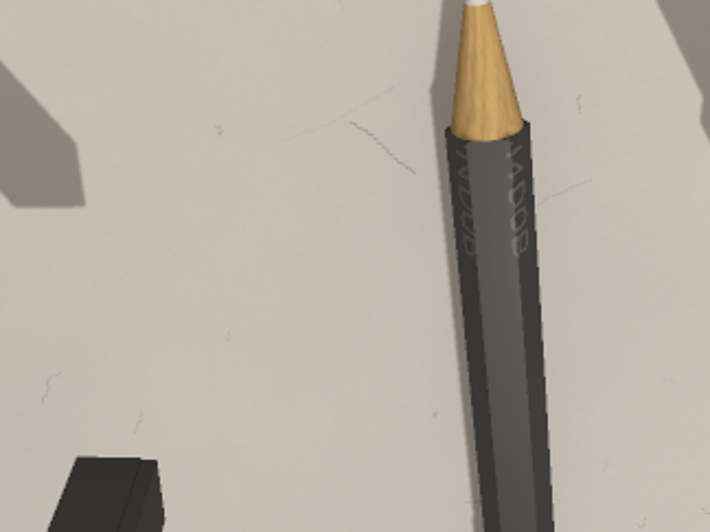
| range the point at (658,401) to the pencil located at (502,314) | 3 cm |
| the pencil located at (502,314) distance from lens | 17 cm |
| depth of the point at (474,353) | 18 cm |
| distance camera to the point at (548,449) | 19 cm |
